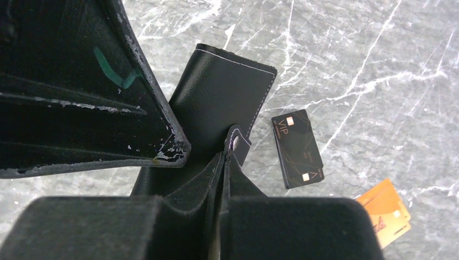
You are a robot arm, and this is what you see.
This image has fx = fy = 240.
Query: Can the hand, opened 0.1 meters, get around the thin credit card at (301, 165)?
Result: Yes
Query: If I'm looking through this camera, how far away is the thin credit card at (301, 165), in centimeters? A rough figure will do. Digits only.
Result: 32
